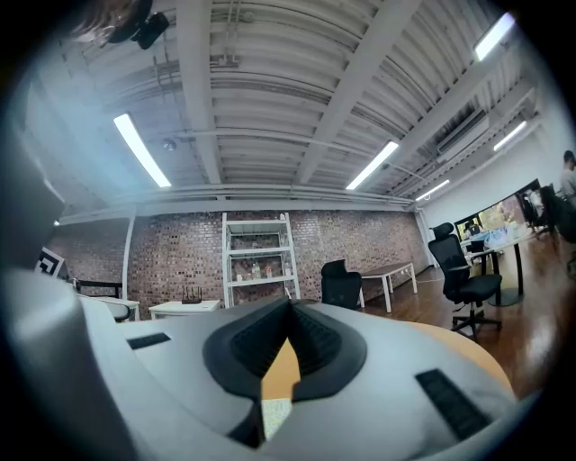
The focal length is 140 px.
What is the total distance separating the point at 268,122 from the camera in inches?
60.99

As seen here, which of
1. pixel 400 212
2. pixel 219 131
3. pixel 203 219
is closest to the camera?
pixel 219 131

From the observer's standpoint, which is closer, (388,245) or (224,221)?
(224,221)

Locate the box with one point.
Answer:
[273, 415]

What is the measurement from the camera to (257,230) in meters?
2.288

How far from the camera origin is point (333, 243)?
2.884 m

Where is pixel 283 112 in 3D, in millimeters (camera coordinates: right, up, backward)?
(-79, 1506, -1452)

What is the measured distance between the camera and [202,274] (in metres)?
2.027

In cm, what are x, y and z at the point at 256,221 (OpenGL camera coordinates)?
(-48.2, 9.5, -194.0)

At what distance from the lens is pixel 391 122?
156.2 cm

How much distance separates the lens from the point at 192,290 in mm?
1881

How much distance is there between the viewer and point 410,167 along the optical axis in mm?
2626

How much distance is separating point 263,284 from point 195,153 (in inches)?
97.25

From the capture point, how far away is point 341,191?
9.114ft

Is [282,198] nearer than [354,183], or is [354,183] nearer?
[354,183]

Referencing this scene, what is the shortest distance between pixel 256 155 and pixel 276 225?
1.237m

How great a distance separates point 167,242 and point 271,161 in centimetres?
244.1

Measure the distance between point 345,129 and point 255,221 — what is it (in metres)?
2.009
